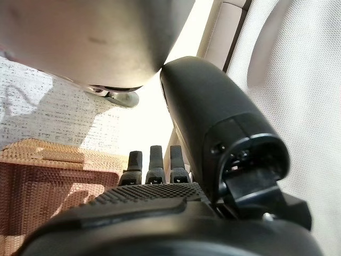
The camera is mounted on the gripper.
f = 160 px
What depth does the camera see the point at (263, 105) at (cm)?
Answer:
35.0cm
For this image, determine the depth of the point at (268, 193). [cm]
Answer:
5.1cm
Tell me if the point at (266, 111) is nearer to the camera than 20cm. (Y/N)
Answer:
N
